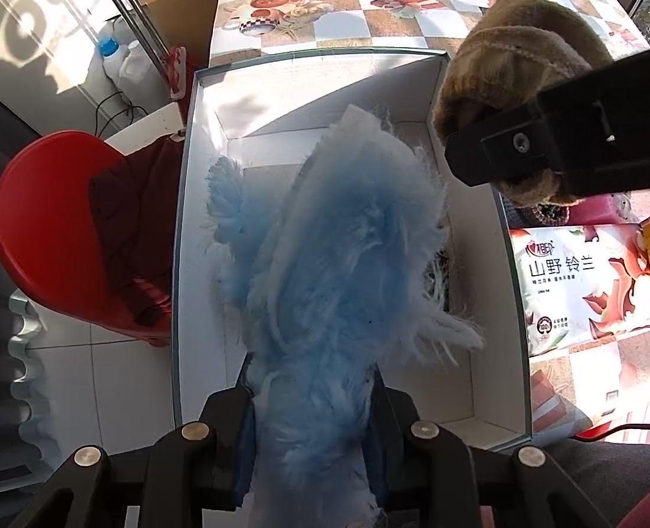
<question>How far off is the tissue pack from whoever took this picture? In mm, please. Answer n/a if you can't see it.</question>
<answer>221 millimeters</answer>
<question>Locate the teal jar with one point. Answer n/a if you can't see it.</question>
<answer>n/a</answer>
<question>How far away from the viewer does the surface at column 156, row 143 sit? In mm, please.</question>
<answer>612 millimeters</answer>
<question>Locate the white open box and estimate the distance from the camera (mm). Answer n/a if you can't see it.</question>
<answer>column 190, row 246, 226 millimeters</answer>
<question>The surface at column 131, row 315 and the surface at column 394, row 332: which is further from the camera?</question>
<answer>the surface at column 131, row 315</answer>
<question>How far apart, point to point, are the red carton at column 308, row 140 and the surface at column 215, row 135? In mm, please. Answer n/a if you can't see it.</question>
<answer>n/a</answer>
